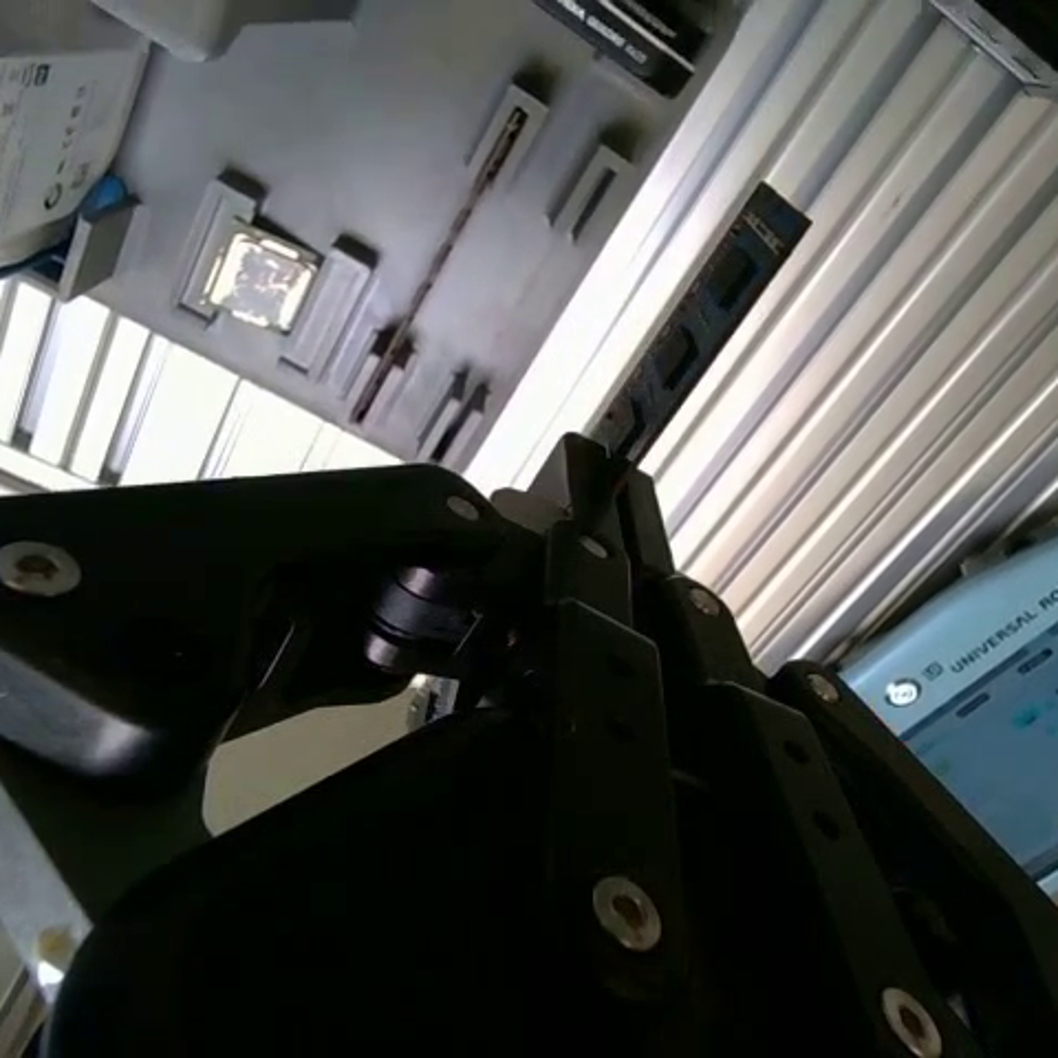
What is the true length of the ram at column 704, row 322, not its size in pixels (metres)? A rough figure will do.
about 0.05 m
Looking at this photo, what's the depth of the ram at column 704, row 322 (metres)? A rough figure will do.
about 0.14 m
